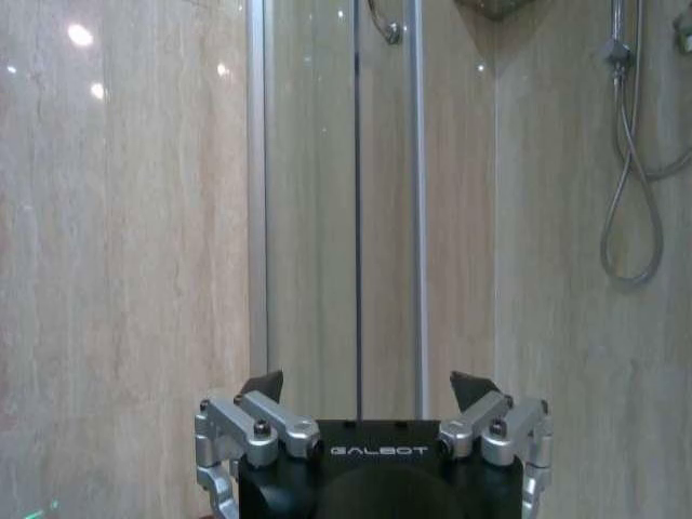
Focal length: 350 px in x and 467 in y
nearer the camera? point (584, 461) or point (226, 65)
A) point (584, 461)
B) point (226, 65)
Answer: B) point (226, 65)
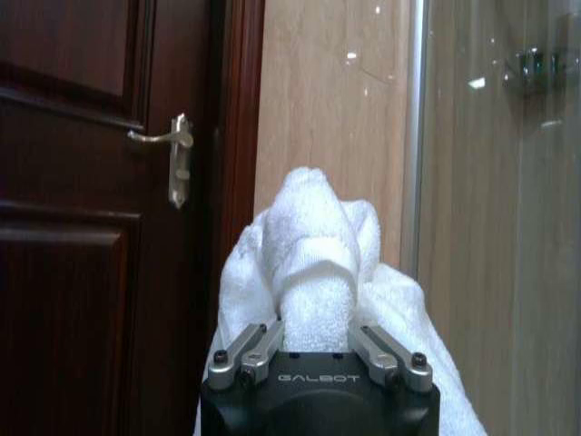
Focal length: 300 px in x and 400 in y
nearer the camera? the towel @ (313, 272) or point (55, 268)
A) the towel @ (313, 272)
B) point (55, 268)
Answer: A) the towel @ (313, 272)
